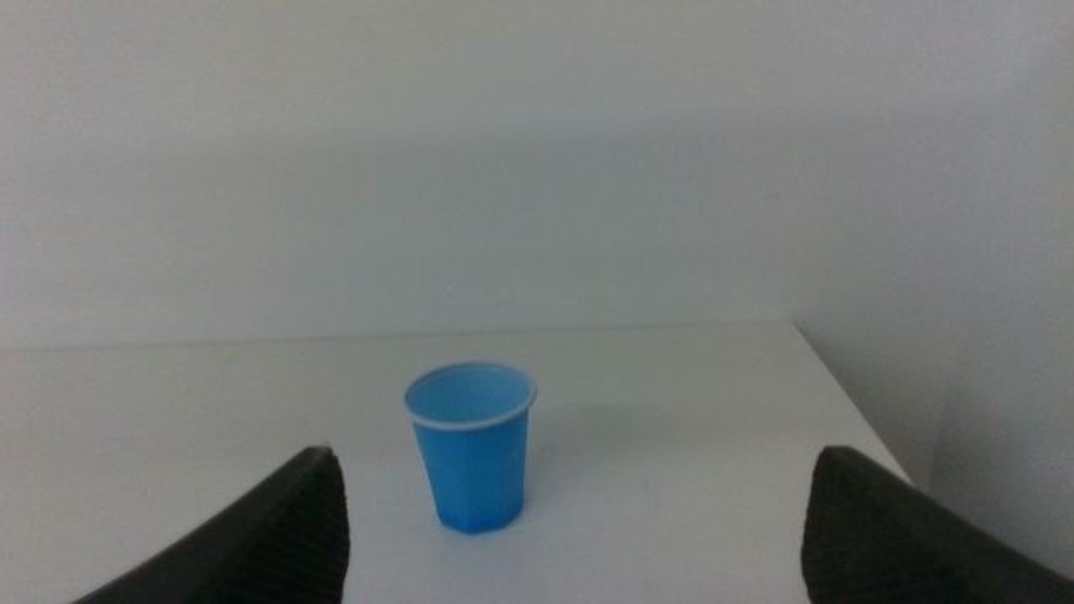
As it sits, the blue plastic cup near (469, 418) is 0.07 m tall.
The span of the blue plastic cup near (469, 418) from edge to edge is 0.05 m.
